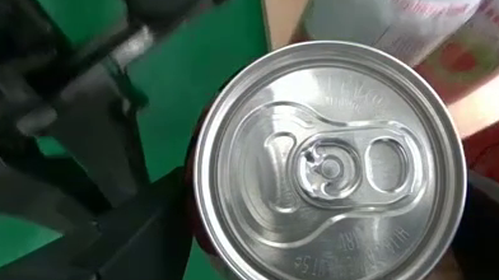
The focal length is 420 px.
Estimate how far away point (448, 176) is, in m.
0.084
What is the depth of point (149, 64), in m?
0.283
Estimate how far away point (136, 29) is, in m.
0.159
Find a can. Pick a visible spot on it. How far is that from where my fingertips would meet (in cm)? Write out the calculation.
Where the fingertips would meet: at (328, 187), depth ≈ 10.9 cm
Can: at (330, 172), depth ≈ 8.4 cm
Forward = object depth - fingertip depth = 8.4 - 10.9 = -2.5 cm
Right of the fingertips ≈ -0.2 cm
Down from the fingertips ≈ -0.7 cm
Total distance = √(forward² + right² + down²) = √((-2.5)² + (-0.2)² + (-0.7)²) = 2.6 cm
